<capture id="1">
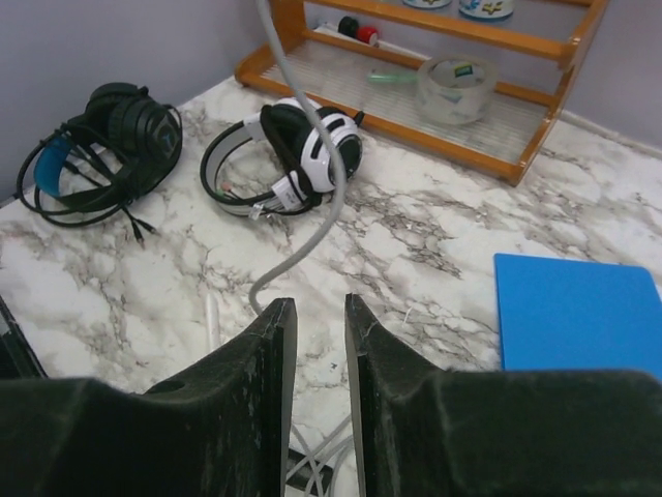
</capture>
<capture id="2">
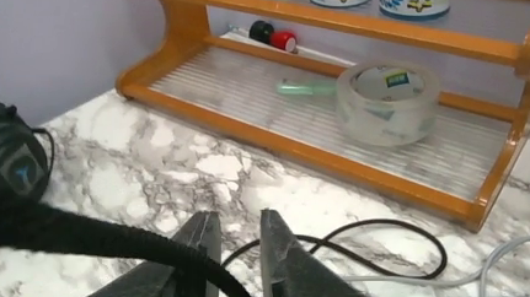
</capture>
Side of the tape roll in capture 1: right.
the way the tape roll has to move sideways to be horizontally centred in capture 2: left.
